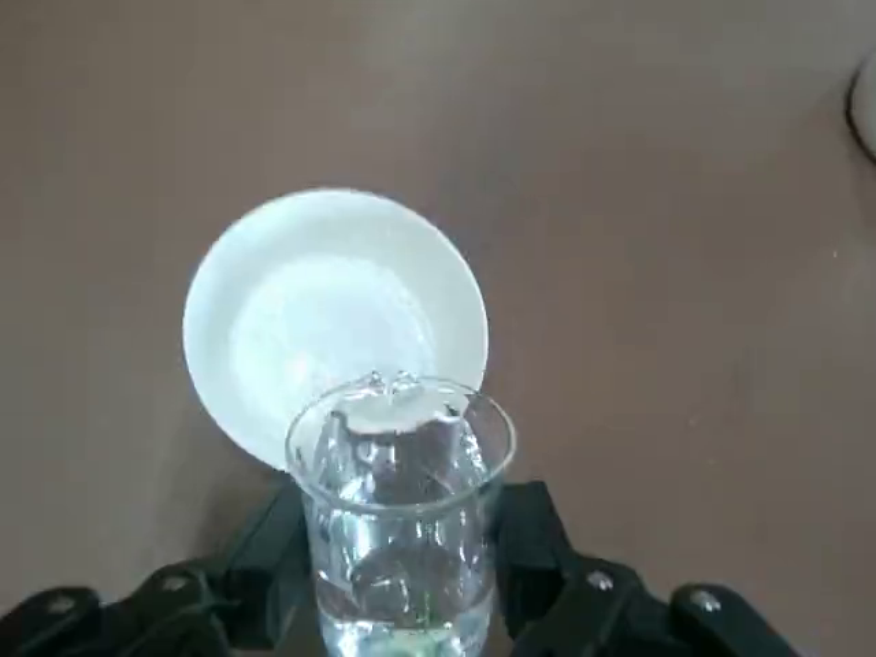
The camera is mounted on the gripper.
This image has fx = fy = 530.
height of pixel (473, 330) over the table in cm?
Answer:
Its height is 4.3 cm.
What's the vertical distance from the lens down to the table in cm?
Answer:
The camera is at 24.8 cm.
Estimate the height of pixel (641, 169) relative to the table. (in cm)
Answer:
Its height is 0.0 cm.
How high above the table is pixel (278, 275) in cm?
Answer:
It's 1.8 cm up.
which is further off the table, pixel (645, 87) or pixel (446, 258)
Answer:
It's pixel (446, 258).
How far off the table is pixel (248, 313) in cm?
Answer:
It's 1.9 cm up.
